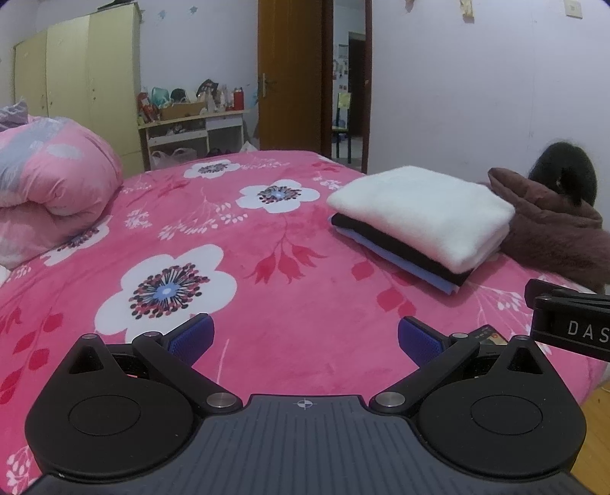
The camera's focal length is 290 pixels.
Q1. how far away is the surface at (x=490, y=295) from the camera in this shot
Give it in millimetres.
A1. 395 millimetres.

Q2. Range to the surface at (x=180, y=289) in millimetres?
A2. 437 millimetres.

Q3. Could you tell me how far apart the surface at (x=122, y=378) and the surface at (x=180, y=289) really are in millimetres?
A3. 409 millimetres.

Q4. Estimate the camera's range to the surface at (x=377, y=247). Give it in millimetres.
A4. 494 millimetres.

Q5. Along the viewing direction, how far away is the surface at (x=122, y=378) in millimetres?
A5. 60 millimetres.

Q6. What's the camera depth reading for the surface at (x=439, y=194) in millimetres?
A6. 441 millimetres.

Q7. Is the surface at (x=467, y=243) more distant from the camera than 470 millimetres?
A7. Nope.

